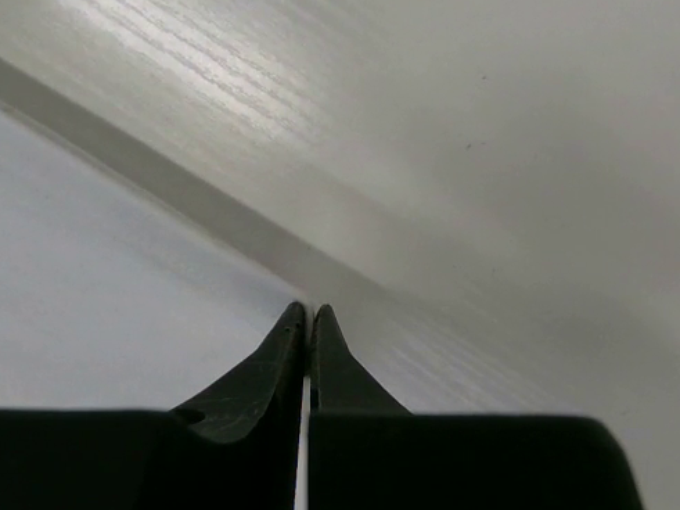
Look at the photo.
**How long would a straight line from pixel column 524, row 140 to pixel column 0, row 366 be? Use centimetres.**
Best guess: 20.6 centimetres.

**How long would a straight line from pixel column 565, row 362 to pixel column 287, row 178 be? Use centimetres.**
Best guess: 11.7 centimetres.

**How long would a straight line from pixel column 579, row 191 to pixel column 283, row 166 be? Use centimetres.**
Best guess: 9.8 centimetres.

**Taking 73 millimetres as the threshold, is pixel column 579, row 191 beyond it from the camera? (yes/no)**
Yes.

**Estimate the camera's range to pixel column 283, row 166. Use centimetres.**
It's 18.1 centimetres away.

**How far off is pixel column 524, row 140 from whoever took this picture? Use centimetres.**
It's about 17.6 centimetres away.

